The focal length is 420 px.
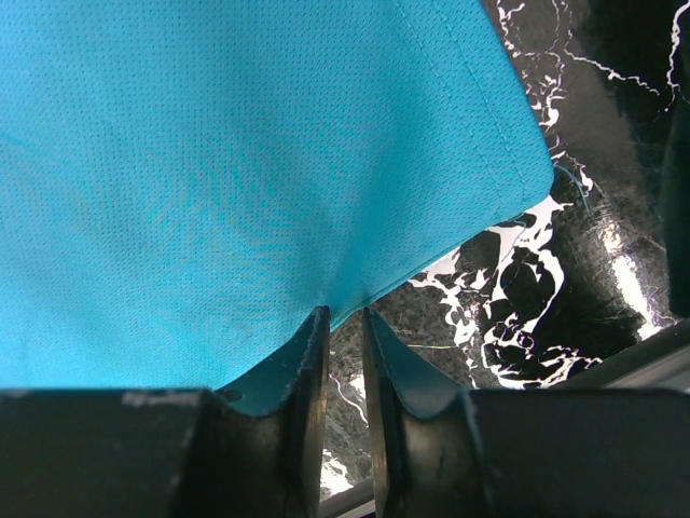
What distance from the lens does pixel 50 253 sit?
0.132 meters

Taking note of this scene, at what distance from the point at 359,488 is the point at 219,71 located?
0.649ft

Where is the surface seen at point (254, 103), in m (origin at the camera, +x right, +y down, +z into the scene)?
(-0.027, -0.045, 0.119)

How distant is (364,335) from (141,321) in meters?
0.080

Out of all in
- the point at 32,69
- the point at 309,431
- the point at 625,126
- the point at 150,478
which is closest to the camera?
the point at 150,478

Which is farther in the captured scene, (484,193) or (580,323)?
(580,323)

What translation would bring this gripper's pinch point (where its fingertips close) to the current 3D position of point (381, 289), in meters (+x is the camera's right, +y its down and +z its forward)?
(0.013, -0.010, 0.001)

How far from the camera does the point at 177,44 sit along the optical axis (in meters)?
0.110

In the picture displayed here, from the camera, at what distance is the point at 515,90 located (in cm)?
12.1

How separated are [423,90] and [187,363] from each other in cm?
12.6

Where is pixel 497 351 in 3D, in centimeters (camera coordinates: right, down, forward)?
(6.2, 3.7, 17.7)

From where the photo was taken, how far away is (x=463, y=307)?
165 millimetres

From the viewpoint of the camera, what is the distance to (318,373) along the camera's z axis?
0.097 m

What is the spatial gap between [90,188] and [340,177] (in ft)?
0.246

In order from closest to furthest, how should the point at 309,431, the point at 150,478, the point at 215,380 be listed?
the point at 150,478 → the point at 309,431 → the point at 215,380

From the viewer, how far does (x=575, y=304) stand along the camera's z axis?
0.554ft

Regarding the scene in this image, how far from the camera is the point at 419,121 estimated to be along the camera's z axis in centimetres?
12.5

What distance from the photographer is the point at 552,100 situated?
0.428ft

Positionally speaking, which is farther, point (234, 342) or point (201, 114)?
point (234, 342)

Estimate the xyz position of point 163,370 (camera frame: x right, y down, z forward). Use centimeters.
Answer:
(-7.0, 4.1, 15.9)

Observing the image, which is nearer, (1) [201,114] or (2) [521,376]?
(1) [201,114]

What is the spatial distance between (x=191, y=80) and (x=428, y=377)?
9.8 centimetres

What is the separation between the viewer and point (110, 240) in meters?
0.132

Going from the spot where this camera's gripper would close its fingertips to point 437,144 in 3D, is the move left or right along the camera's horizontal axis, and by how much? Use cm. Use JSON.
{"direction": "right", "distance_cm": 2.8}

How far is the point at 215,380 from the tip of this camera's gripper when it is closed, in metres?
0.058

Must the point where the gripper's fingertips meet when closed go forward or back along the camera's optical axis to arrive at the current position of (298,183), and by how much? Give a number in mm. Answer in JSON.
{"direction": "back", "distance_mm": 19}

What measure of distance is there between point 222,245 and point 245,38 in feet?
0.201
